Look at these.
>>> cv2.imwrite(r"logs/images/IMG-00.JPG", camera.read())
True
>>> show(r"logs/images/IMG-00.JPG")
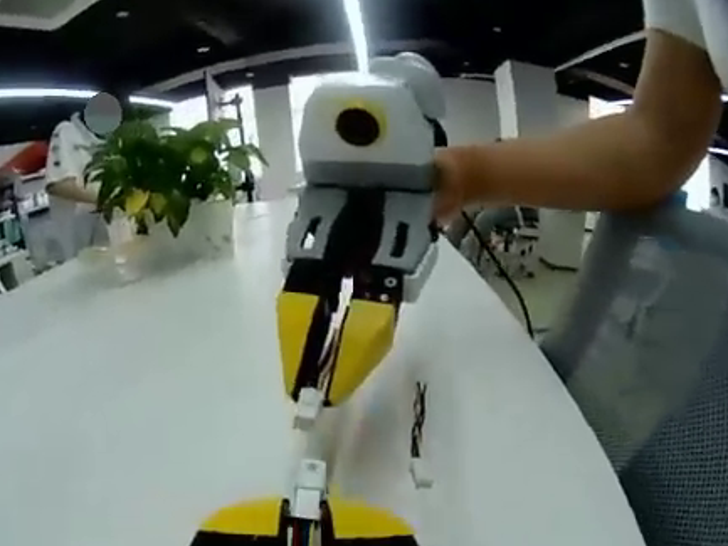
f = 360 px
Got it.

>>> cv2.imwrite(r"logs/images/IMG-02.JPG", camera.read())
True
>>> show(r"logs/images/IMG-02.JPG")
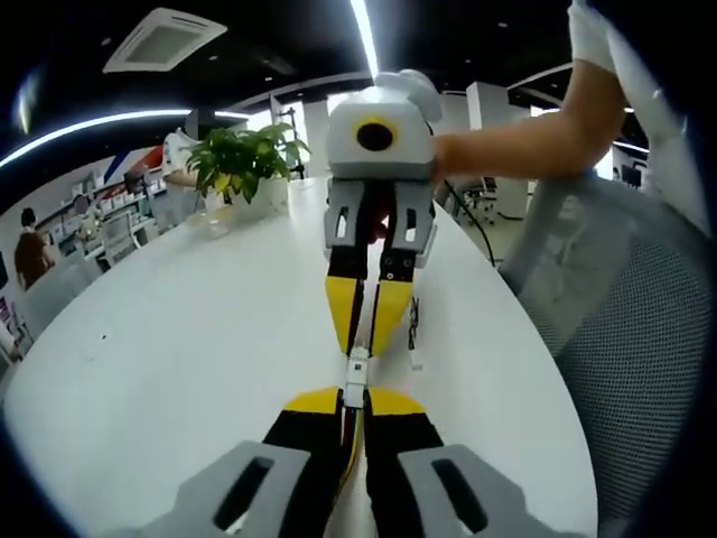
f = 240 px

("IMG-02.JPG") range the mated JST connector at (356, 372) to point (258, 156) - 0.66 metres
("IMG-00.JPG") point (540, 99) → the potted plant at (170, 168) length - 5.06 metres
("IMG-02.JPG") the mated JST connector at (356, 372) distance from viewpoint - 0.13 metres
